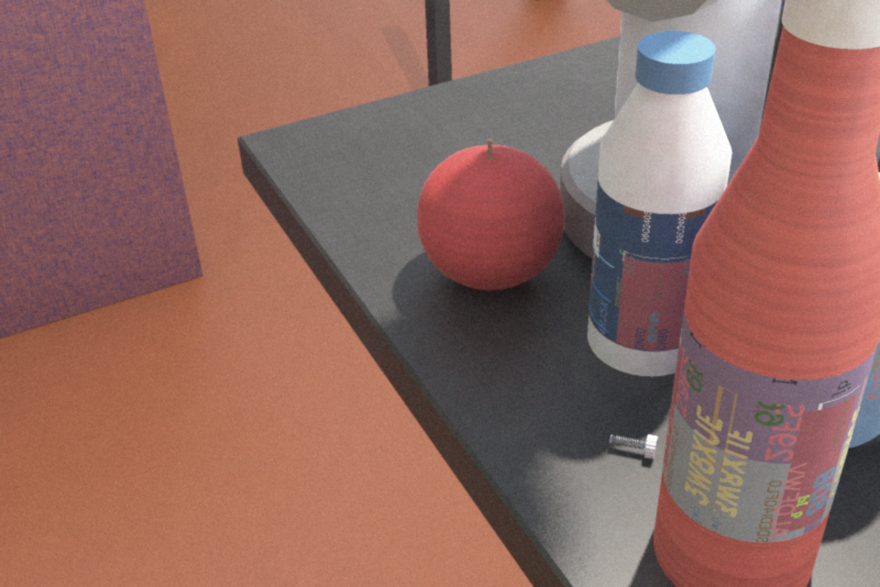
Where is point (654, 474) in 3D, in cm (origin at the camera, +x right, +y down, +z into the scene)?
(8.9, 7.5, 44.3)

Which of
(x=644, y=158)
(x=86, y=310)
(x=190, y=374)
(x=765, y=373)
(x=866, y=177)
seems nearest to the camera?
(x=866, y=177)

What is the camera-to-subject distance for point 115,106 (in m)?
1.67

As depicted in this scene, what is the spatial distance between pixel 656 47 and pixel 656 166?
4.7cm

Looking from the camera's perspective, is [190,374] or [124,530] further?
[190,374]

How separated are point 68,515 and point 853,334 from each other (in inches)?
54.21

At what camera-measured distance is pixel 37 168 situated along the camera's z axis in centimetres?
166.7

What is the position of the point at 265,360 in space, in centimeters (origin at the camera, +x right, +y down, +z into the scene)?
(-28.4, 11.0, 173.6)

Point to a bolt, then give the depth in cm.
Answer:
[634, 443], 44.9 cm

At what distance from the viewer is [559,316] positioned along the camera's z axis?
20.71 inches

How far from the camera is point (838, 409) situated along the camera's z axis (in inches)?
12.98

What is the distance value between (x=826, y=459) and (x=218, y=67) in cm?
242.5

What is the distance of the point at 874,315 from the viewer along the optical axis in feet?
1.02

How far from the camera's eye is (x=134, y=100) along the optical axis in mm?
1680

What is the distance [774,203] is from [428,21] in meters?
1.96

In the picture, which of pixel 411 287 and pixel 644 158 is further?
pixel 411 287

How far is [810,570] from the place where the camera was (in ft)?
1.28

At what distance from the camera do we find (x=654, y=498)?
0.43 m
